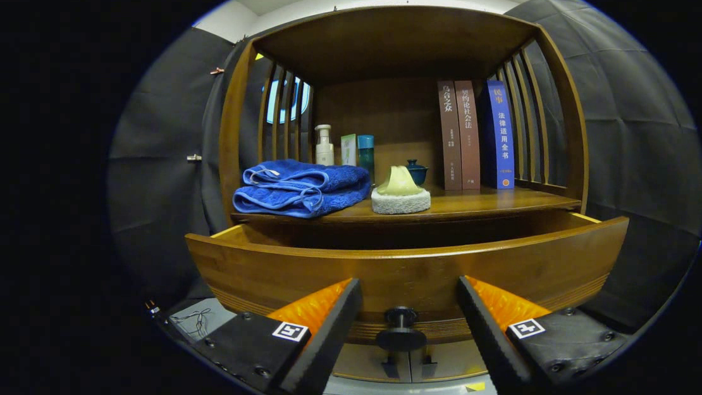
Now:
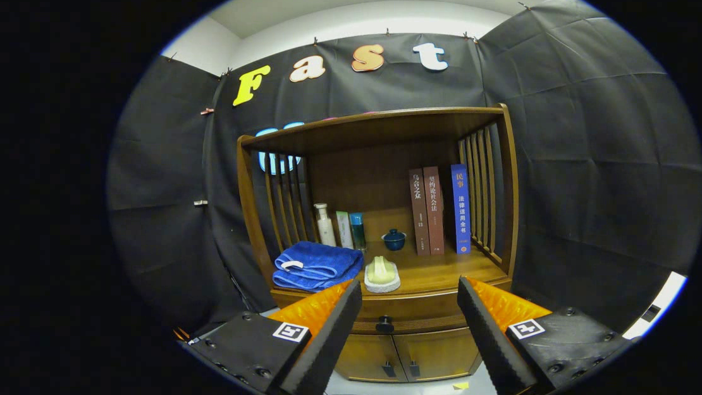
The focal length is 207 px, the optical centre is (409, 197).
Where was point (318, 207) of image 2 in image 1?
[319, 128]
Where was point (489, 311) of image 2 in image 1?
on the gripper
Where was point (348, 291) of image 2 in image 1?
on the gripper
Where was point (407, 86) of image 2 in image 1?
hidden
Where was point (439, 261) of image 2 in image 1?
[477, 193]
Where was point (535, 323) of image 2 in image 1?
on the gripper
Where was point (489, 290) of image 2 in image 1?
on the gripper
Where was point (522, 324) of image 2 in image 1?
on the gripper
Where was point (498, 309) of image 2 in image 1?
on the gripper
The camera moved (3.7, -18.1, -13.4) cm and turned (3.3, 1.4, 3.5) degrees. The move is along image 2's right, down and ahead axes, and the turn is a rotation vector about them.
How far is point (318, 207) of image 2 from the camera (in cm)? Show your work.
Same point in image 1: (319, 128)
Lens distortion: too large to triangulate
Depth ≈ 56.5 cm
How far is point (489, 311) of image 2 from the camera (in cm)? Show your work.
Same point in image 1: it moves with the camera, so can't triangulate
Depth ≈ 8.7 cm
